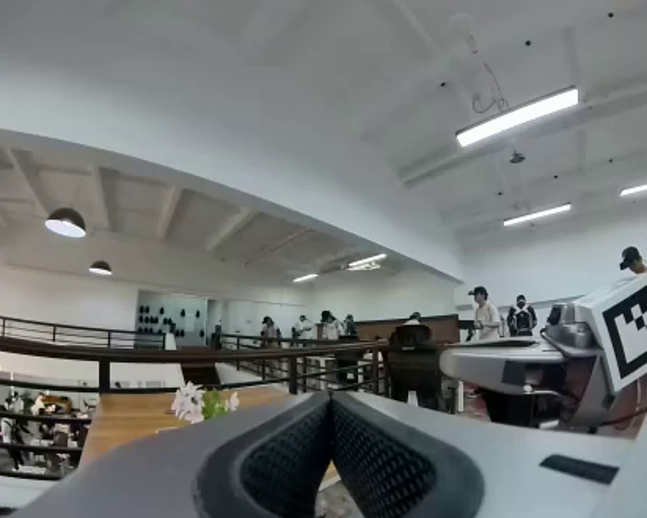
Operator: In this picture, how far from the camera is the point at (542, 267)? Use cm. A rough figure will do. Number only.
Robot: 393
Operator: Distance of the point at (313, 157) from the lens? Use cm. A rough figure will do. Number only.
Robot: 238
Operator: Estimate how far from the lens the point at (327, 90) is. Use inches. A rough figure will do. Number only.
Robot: 95
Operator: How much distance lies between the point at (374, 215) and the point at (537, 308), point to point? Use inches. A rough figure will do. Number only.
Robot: 165
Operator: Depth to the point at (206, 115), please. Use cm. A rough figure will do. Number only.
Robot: 166
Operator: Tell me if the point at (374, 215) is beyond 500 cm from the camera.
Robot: nope
